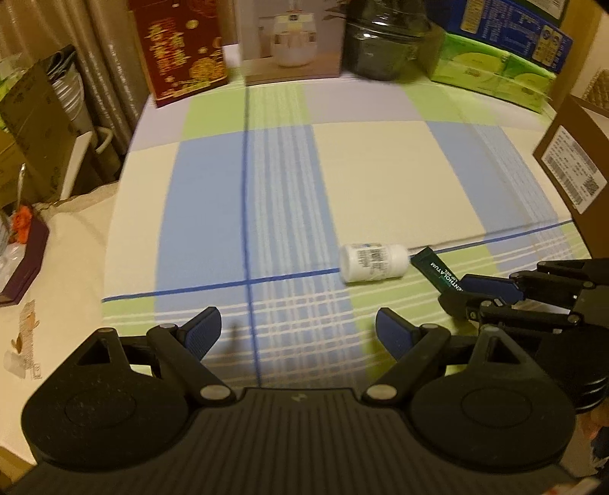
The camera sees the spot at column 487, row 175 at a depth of 263 mm.
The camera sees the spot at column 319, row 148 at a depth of 272 mm.
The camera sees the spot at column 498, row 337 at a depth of 76 mm.
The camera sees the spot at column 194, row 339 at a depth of 110 mm.
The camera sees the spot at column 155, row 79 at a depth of 276 mm.
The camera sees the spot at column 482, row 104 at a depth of 343 mm.
